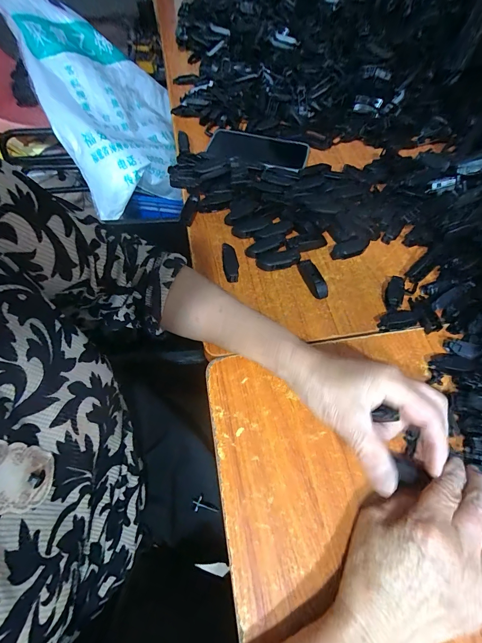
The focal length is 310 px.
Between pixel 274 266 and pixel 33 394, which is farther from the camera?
pixel 274 266

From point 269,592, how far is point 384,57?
2.563ft

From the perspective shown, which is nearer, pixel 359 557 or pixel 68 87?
pixel 359 557

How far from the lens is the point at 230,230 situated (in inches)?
17.40

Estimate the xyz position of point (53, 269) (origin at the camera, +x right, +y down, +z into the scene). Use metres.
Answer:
(-0.154, -0.043, 0.257)

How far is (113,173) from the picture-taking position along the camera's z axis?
0.823m

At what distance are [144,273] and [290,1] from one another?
2.419 ft

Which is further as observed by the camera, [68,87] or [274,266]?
[68,87]

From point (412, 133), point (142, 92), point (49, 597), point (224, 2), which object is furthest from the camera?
point (142, 92)

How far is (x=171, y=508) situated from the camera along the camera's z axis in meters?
0.373

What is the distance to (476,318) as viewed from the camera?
1.136ft

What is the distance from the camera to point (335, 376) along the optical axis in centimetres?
26.8

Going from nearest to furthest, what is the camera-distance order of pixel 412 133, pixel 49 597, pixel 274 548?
pixel 49 597 < pixel 274 548 < pixel 412 133

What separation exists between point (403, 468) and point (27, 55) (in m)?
1.215

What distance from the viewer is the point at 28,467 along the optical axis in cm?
20.9

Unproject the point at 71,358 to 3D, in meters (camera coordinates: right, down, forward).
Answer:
(-0.140, 0.030, 0.258)

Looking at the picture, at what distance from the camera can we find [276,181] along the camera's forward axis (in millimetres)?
482

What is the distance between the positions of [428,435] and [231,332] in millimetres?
187

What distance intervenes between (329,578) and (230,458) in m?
0.123

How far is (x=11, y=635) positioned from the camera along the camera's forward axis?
0.176 meters

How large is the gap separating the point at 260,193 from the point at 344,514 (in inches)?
16.27

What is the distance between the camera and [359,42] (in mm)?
568

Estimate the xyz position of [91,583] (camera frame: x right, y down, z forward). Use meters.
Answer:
(-0.132, 0.232, 0.277)
